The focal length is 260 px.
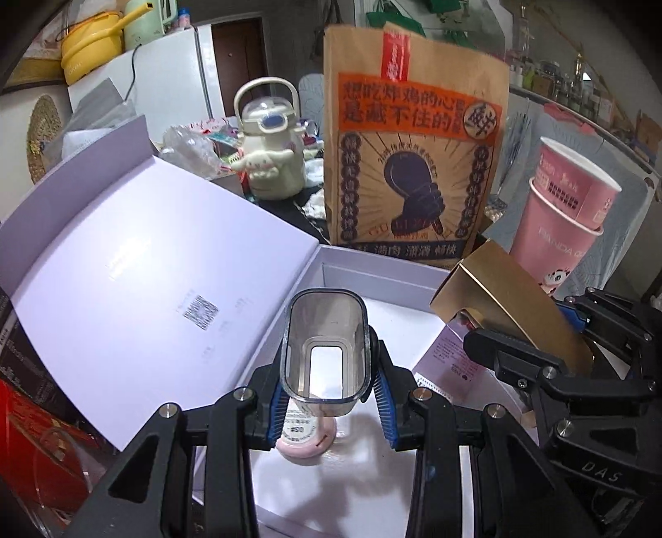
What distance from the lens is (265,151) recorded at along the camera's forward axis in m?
0.314

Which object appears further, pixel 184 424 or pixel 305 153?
pixel 305 153

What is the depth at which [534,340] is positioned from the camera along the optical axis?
8.4 centimetres

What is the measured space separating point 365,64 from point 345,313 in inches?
6.25

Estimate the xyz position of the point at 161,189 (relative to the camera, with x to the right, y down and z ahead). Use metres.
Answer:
(-0.159, -0.085, 0.190)

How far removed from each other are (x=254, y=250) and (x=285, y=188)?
0.681ft

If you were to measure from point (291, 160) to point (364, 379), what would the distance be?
1.073 ft

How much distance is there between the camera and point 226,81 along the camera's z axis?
2.437m

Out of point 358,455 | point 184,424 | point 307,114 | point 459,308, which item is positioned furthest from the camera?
point 307,114

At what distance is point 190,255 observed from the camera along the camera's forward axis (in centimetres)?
17.1

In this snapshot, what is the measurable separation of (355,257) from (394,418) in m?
0.163

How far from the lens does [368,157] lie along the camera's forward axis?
17.7 cm

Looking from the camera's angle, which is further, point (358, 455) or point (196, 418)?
point (358, 455)

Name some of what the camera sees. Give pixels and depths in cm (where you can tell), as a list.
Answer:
- white box [372, 286]: 23.6 cm
- clear smoky cap [325, 352]
- small pink jar [304, 441]: 14.4 cm

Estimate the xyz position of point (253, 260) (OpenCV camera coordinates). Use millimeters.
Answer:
(-59, -15, 189)

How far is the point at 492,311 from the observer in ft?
0.324

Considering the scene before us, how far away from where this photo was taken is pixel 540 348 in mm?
82

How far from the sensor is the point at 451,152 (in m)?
0.170
